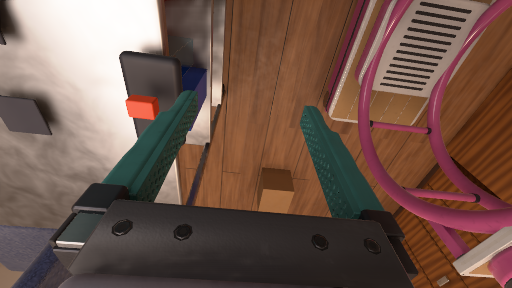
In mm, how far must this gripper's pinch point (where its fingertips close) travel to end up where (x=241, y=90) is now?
1139

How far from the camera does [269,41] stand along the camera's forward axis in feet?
3.635

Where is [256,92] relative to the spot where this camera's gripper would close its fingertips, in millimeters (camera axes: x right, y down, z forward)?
(7, -280, 1107)

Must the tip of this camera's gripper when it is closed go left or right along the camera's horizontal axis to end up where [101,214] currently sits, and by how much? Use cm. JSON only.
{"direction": "left", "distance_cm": 4.4}

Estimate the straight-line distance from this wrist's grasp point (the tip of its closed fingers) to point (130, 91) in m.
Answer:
0.190

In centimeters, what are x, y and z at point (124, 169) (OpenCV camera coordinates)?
(-5.2, 1.0, 8.4)

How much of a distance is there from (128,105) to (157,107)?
3.0cm

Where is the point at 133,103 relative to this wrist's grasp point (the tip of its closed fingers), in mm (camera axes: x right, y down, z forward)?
(-133, -17, 71)

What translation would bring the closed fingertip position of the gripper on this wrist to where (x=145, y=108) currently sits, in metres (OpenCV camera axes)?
(-0.121, -0.012, 0.075)

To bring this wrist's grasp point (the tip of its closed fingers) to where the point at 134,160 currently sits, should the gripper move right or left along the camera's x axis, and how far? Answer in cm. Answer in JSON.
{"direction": "left", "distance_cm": 4.7}

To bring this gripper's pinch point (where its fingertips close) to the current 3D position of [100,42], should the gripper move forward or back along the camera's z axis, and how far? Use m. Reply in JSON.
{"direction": "forward", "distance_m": 0.101}

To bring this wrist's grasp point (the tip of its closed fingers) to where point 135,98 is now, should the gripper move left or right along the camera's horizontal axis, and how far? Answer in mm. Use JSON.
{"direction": "left", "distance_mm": 133}

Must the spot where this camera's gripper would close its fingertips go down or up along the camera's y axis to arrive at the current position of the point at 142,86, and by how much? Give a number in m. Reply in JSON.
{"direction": "up", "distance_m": 0.044}

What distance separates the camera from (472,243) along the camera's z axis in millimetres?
1300

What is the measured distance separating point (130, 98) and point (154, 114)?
3.0 cm

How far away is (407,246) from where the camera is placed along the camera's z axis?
175.6 centimetres

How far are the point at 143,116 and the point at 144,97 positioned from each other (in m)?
0.022

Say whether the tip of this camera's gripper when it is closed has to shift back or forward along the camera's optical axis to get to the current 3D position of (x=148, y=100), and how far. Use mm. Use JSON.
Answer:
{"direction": "forward", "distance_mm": 76}

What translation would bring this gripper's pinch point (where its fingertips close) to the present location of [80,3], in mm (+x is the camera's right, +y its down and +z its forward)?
(-196, -132, 76)

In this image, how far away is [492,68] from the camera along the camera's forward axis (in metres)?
1.196
